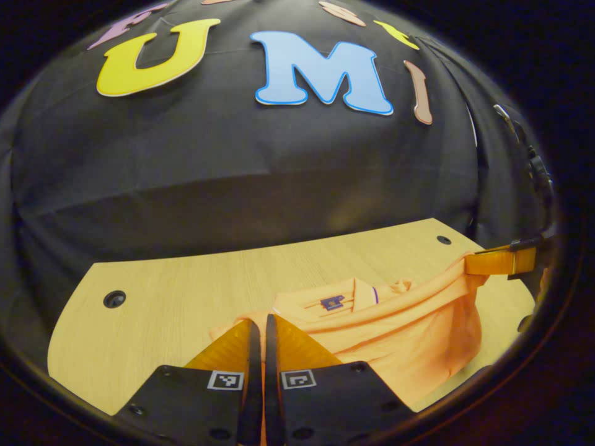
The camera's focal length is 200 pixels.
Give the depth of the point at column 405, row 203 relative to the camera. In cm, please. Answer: 62.7
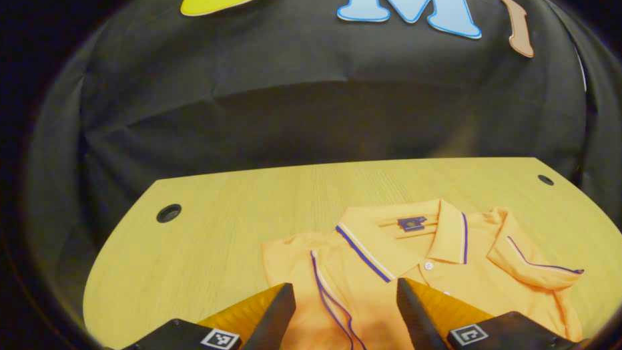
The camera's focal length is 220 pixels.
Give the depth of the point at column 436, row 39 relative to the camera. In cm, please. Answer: 33.1
